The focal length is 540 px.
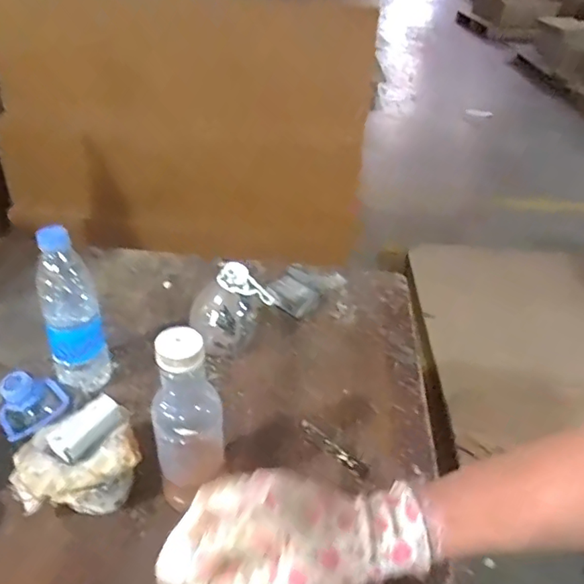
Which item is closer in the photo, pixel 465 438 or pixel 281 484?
pixel 281 484

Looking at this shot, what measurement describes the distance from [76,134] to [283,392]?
1.367 metres

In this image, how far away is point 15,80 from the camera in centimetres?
158.4

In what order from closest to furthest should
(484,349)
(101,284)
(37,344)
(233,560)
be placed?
1. (233,560)
2. (37,344)
3. (101,284)
4. (484,349)

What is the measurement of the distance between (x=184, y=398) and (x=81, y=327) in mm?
218

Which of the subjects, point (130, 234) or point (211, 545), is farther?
point (130, 234)

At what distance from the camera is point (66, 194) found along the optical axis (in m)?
1.827

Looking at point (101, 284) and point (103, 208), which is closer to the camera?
point (101, 284)

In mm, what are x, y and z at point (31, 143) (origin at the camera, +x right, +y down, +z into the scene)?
(-825, -470, 1696)

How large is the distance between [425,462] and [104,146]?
62.37 inches

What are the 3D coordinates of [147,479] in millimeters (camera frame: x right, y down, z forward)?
(-155, 201, 574)

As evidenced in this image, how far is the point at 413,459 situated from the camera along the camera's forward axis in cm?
61.1

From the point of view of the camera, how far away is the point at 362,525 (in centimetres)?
33.4

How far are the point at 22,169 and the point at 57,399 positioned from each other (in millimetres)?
1417

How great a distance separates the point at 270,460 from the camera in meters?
0.603

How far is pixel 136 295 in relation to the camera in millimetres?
845

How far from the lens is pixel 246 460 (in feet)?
1.959

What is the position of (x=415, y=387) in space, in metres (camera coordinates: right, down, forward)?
(0.162, 0.126, 0.705)

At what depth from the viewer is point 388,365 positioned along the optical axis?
2.401ft

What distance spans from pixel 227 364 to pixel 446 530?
0.431m

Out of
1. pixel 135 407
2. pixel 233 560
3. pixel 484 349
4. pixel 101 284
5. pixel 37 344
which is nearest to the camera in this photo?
pixel 233 560

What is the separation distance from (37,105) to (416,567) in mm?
1721

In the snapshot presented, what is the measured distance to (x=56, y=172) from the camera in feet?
5.797
